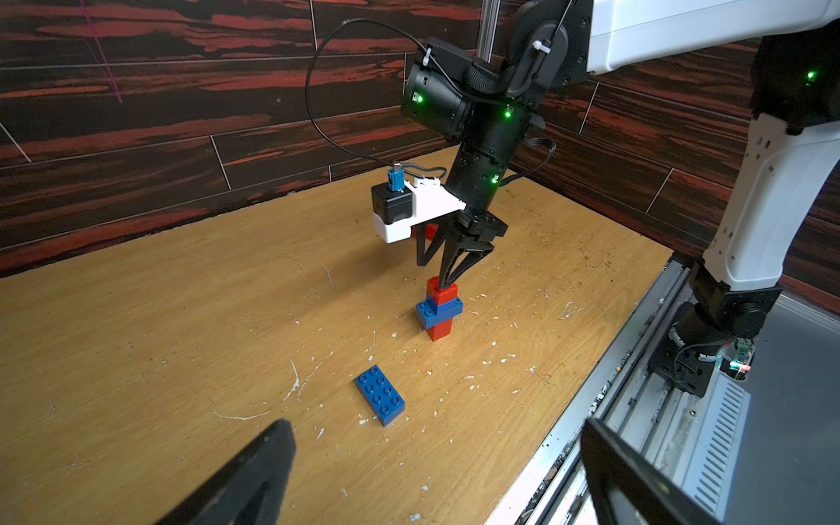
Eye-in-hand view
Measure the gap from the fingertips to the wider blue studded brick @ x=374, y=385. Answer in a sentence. The wider blue studded brick @ x=374, y=385 is located 29.9 cm from the end effector's fingertips.
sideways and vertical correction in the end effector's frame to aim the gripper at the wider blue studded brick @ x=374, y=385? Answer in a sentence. The sideways and vertical offset from the gripper's axis to the wider blue studded brick @ x=374, y=385 is 7.0 cm to the left and 20.7 cm down.
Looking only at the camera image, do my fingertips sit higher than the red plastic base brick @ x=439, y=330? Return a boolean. False.
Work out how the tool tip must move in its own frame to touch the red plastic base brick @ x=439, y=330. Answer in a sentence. In the end effector's own frame, reaching the red plastic base brick @ x=439, y=330 takes a move of 1.3 cm to the right, 19.2 cm down and 28.8 cm forward.
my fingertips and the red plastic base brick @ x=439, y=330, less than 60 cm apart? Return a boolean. true
